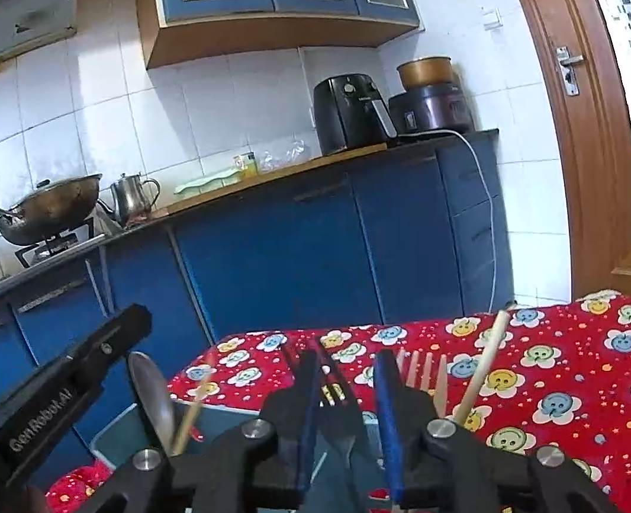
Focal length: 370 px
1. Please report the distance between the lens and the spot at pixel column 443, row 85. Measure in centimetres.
122.1 cm.
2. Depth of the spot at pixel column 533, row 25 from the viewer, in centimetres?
94.6 cm.
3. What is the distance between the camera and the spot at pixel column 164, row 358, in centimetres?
70.4 cm.
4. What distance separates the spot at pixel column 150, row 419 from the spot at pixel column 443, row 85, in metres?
1.406 m.
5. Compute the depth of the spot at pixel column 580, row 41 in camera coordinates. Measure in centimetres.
82.9 cm.
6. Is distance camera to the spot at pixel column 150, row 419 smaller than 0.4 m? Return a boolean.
True
